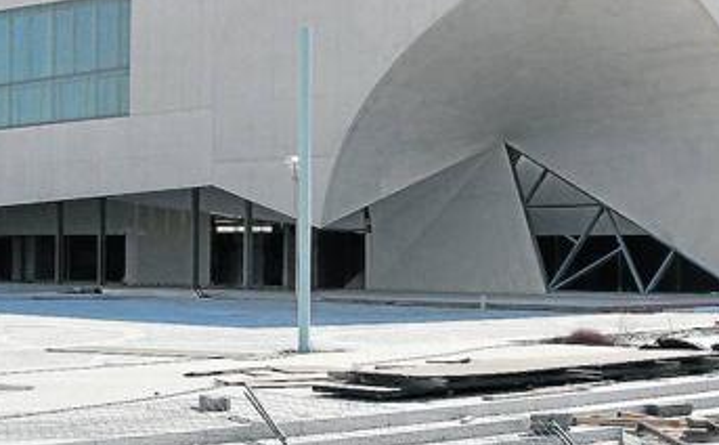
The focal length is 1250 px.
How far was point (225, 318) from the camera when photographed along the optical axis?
26.9 m

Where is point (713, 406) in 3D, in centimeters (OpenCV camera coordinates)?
(370, 192, 1305)

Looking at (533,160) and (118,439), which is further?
(533,160)

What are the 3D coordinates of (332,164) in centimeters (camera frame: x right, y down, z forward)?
(-79, -166, 3631)

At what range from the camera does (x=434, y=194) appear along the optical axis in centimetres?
4202

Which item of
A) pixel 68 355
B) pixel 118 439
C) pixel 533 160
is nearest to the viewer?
pixel 118 439

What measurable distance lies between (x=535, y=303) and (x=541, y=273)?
701 cm

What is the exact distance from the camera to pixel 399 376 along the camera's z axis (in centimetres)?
1165

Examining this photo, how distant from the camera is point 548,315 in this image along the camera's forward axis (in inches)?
1100

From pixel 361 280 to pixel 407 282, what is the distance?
10.3 ft

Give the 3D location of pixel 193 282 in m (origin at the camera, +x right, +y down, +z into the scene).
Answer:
(-5.62, 2.03, 42.34)

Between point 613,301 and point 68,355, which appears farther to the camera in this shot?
point 613,301

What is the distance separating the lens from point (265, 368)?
14325mm

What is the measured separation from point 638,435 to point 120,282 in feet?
126

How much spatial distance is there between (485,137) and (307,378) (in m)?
28.2

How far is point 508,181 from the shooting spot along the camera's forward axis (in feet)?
132

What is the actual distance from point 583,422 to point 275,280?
118ft

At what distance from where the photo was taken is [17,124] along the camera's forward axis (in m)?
43.4

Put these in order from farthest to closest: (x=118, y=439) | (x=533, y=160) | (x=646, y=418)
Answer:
(x=533, y=160) > (x=646, y=418) > (x=118, y=439)

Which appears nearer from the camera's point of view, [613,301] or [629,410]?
[629,410]

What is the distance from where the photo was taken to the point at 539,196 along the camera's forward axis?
1660 inches

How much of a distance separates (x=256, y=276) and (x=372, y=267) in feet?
16.6

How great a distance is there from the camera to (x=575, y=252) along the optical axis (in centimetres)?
4151
